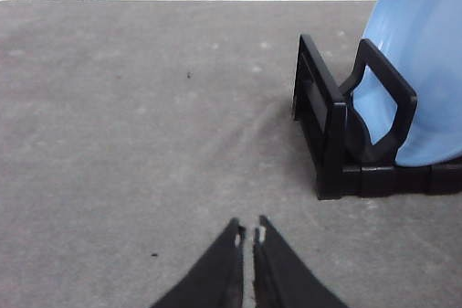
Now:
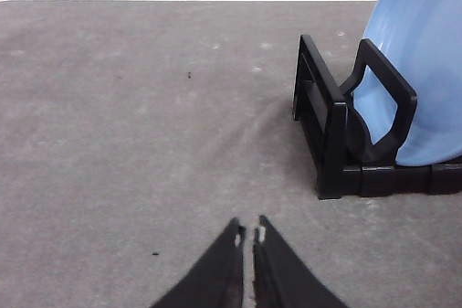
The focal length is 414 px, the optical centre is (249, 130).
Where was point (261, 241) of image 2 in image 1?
on the gripper
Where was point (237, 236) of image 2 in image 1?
on the gripper
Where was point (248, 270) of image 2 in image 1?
on the gripper
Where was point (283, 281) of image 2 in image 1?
on the gripper
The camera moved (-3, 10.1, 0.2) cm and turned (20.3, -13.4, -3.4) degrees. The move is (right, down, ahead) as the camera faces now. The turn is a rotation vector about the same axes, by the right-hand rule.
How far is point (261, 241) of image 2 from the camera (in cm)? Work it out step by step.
Match in image 1: it moves with the camera, so can't triangulate
Depth by eye ≈ 10.8 cm
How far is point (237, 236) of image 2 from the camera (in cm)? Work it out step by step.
Match in image 1: it moves with the camera, so can't triangulate
Depth by eye ≈ 11.2 cm
